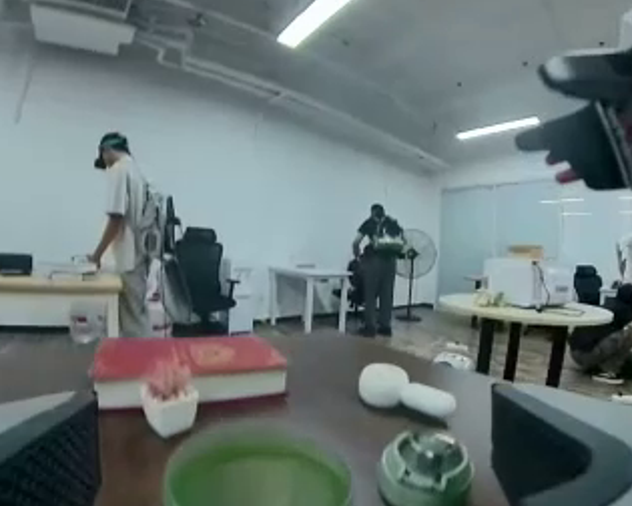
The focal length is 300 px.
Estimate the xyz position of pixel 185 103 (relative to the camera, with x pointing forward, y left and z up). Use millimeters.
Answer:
(3037, 1467, 1688)

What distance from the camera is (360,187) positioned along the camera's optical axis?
470.1 centimetres

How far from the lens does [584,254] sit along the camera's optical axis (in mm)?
3723

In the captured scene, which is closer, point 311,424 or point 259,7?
point 311,424

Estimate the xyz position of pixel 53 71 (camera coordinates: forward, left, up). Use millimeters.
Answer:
(2151, 2625, 1819)

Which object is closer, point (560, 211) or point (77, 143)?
point (77, 143)

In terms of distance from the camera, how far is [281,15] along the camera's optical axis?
9.589 feet

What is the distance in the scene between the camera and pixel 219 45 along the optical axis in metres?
3.066

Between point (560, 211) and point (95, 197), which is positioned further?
point (560, 211)

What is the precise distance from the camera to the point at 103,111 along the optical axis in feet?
8.269

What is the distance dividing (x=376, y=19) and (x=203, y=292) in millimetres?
3641

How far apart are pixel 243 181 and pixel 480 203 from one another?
4.253 metres

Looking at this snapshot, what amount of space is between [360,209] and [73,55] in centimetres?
425.2

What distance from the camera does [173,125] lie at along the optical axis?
298.2 centimetres

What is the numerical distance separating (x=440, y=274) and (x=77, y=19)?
6.564 m

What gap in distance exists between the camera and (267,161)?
3.710m

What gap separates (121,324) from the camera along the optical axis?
1617 millimetres
